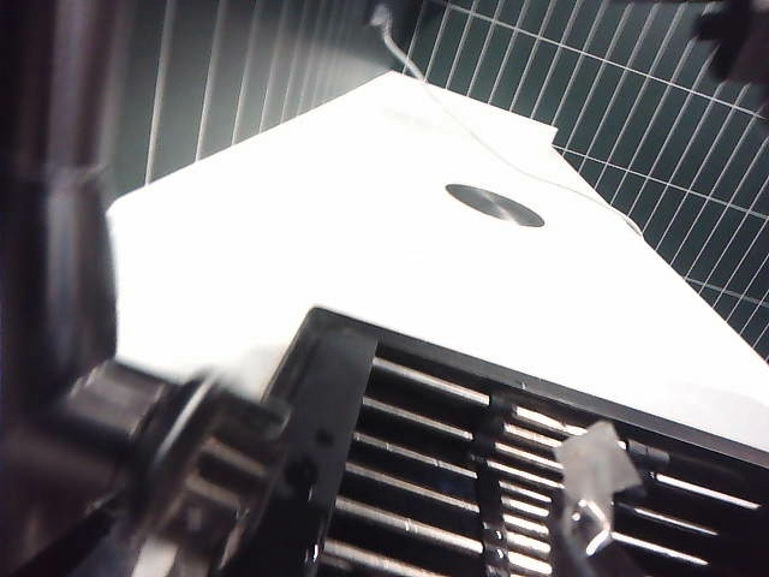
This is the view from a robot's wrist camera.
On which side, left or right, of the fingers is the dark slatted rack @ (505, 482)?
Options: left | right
right
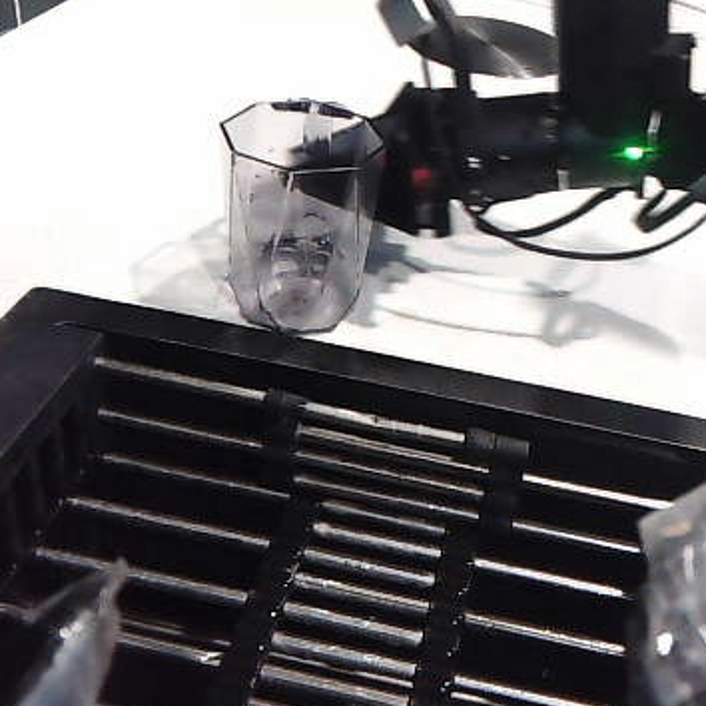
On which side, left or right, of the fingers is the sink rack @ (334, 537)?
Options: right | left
left
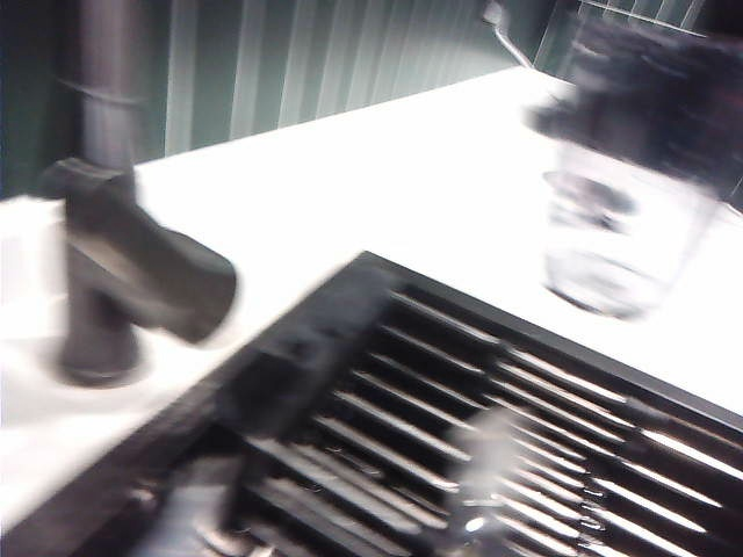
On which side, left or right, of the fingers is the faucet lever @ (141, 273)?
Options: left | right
left
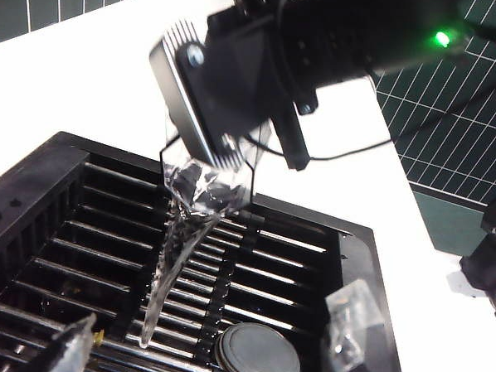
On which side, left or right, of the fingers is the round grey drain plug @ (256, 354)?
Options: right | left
right
